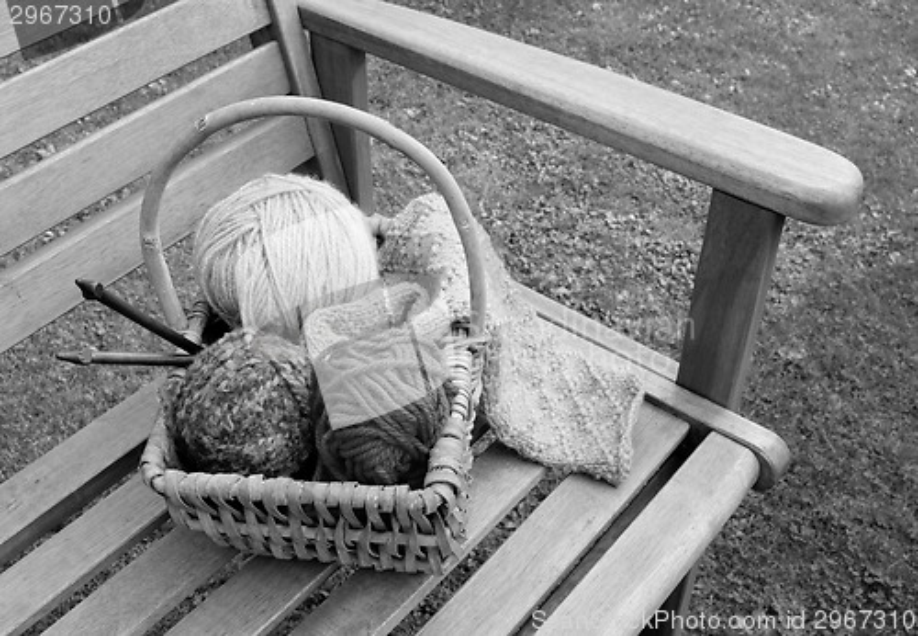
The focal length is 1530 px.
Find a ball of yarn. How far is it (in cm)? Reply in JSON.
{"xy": [281, 252], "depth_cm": 121.8}
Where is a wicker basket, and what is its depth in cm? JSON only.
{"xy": [336, 502], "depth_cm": 110.2}
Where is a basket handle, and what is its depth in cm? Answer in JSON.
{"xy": [302, 111], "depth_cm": 118.7}
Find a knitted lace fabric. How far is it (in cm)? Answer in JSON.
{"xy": [524, 357], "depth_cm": 138.5}
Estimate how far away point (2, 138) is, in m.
1.330
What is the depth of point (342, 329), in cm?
117.4
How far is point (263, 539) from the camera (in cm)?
115.8
